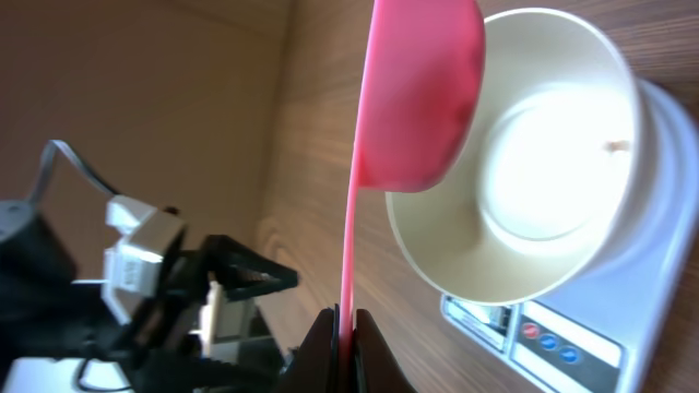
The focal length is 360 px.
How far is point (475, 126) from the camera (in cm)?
27.1
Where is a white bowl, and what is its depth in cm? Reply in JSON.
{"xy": [504, 230], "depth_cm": 25.9}
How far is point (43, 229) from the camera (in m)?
0.235
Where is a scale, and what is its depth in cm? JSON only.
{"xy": [573, 337], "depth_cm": 22.7}
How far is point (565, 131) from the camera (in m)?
0.222
